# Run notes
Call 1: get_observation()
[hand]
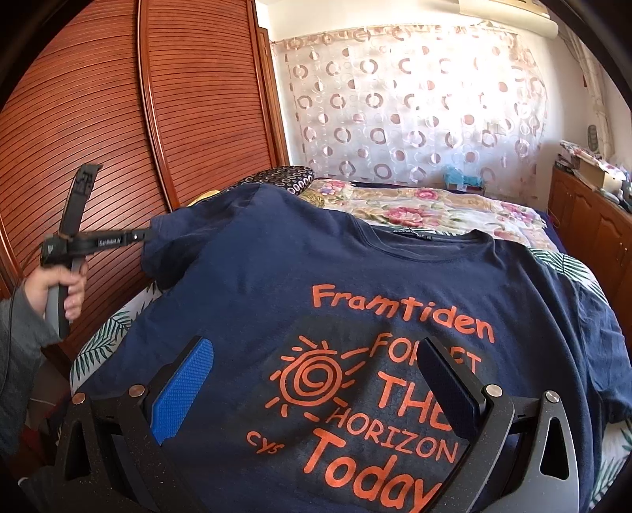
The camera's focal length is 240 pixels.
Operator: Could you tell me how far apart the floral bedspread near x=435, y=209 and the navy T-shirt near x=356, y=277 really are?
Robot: The distance is about 0.970 m.
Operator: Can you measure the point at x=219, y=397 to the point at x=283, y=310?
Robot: They're about 0.110 m apart.
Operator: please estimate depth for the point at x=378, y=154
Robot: That's 1.803 m.
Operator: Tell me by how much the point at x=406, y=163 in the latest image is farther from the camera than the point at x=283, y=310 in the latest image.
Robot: Roughly 1.492 m.
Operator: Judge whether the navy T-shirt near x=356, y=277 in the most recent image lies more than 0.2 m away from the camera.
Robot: Yes
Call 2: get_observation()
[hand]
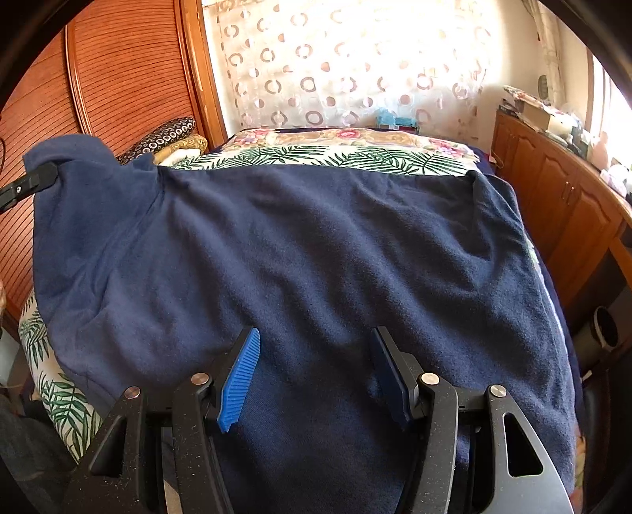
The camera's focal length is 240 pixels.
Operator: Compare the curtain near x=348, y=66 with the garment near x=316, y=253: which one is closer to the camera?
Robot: The garment is closest.
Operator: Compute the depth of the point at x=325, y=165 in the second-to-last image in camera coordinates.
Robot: 2.051 m or so.
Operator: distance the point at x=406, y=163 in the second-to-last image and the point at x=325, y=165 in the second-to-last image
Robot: About 0.710 m, straight-line.
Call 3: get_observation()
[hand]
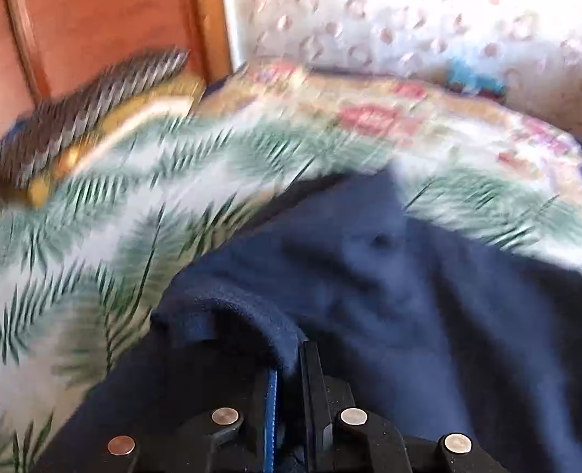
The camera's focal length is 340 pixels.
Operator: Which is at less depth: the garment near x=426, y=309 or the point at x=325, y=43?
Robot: The garment near x=426, y=309, it seems.
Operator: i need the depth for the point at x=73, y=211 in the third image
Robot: It's roughly 0.245 m from the lens.
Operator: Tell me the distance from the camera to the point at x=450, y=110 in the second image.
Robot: Roughly 1.378 m.
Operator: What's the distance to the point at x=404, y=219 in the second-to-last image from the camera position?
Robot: Roughly 0.180 m from the viewpoint.
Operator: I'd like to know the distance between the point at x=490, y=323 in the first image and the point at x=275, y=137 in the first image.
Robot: Estimated: 1.342 m.
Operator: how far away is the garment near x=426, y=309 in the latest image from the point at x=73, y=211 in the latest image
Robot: Approximately 0.274 m.
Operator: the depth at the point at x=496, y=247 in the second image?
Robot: Approximately 0.154 m.
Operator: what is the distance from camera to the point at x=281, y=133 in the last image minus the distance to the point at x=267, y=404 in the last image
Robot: 0.234 m behind.
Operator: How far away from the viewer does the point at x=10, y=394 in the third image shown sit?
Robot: It's about 0.127 m away.
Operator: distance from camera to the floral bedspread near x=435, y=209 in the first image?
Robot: Estimated at 1.037 m.
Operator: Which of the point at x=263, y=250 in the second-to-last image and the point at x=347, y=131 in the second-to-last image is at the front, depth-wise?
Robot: the point at x=263, y=250 in the second-to-last image
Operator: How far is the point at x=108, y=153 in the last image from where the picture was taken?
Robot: The camera is 0.310 m from the point at x=108, y=153 in the last image.
